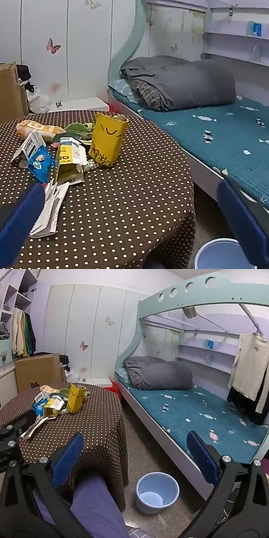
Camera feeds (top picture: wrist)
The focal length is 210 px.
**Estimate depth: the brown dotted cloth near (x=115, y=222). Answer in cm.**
I'd say 26.8cm.

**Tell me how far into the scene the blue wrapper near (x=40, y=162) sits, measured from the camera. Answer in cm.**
It's roughly 36.0cm from the lens.

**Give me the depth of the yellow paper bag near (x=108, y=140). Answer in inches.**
Somewhere near 14.7in.

